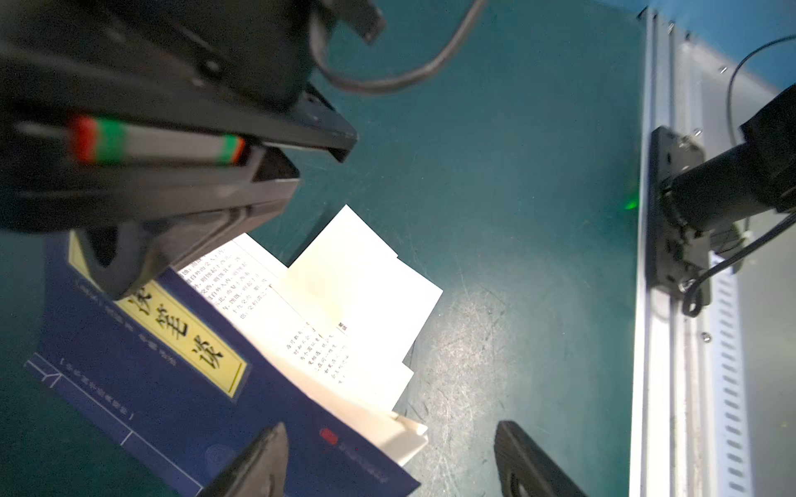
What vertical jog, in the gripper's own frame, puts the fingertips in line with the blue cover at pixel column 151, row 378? 2.2 centimetres down.
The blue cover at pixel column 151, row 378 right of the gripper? No.
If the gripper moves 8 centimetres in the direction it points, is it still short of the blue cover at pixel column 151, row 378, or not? No.
